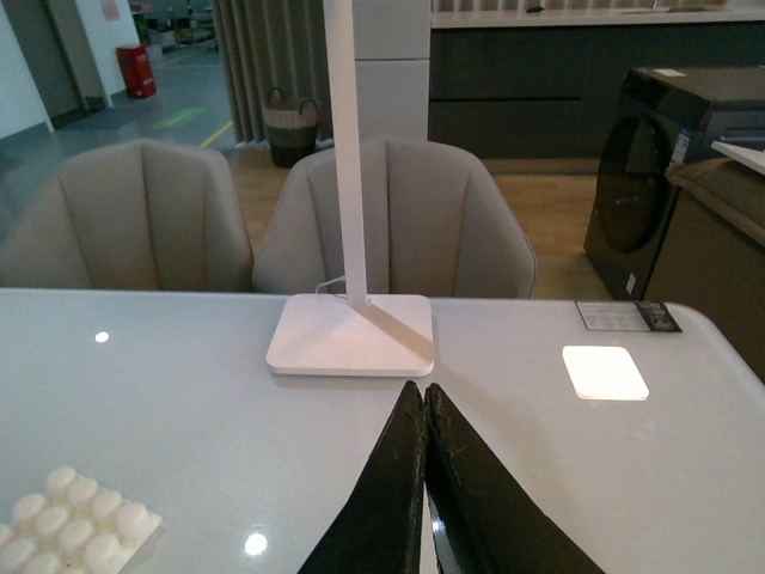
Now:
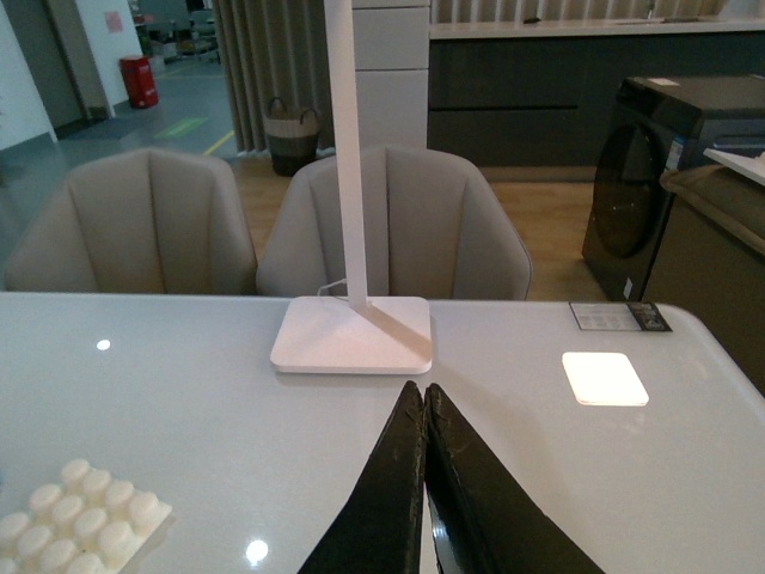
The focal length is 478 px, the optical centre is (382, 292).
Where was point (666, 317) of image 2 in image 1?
[675, 317]
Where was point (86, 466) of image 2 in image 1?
[73, 475]
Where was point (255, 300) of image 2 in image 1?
[251, 298]
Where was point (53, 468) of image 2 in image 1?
[38, 476]
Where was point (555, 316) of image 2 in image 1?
[561, 315]
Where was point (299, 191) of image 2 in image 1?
[297, 185]
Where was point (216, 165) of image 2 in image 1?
[212, 157]
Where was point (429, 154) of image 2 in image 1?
[431, 147]
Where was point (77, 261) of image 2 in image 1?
[69, 256]
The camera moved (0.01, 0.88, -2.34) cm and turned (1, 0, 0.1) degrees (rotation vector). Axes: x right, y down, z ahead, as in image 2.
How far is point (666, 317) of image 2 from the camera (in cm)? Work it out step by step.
In image 1: (675, 317)
Lens distortion: small
With the camera's turn undone = (675, 317) rotated by (-1, 0, -0.1) degrees = (675, 325)
Shift in x = 675 - 666 = 9 px, too small to triangulate
Depth by eye ≈ 75.0 cm
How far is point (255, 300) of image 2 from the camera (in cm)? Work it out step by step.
In image 1: (251, 298)
Lens distortion: small
With the camera's turn undone = (251, 298) rotated by (-1, 0, -0.1) degrees = (251, 307)
Shift in y = 307 - 300 = 7 px, too small to triangulate
Depth by eye ≈ 82.3 cm
